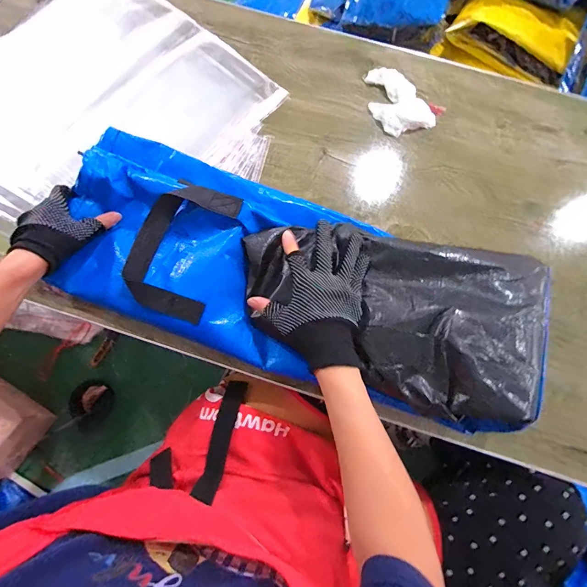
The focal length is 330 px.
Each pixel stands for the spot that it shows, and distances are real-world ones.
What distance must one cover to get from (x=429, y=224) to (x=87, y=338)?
898 mm

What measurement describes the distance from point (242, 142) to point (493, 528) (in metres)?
0.622

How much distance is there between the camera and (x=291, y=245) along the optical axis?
1.300ft

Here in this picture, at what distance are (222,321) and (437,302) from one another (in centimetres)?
26.2

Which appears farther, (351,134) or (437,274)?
(351,134)

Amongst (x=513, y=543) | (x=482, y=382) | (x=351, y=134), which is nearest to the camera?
(x=482, y=382)

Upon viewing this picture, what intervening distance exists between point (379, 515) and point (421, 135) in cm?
52.3

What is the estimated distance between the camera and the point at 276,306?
0.393m

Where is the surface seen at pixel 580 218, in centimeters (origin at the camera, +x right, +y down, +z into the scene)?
(44.4, -11.6, 50.5)

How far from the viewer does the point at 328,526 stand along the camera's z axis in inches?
16.84

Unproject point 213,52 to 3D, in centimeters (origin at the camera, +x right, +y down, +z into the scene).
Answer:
(-14.1, -42.2, 56.3)

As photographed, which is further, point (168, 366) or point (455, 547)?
point (168, 366)

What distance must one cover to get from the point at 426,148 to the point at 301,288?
0.343m

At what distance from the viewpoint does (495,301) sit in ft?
1.248

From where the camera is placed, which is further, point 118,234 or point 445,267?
point 118,234

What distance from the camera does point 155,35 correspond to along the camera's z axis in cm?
56.7

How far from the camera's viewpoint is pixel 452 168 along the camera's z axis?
521mm

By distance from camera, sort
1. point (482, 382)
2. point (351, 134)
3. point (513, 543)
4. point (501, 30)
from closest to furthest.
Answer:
point (482, 382) → point (513, 543) → point (351, 134) → point (501, 30)

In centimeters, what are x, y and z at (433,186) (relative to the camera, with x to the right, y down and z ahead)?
(22.0, -17.0, 51.4)

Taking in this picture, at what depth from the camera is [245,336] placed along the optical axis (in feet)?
1.420

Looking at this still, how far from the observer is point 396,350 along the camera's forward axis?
376 millimetres

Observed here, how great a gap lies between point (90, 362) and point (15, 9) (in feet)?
2.486

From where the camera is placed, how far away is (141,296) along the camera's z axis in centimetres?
42.5
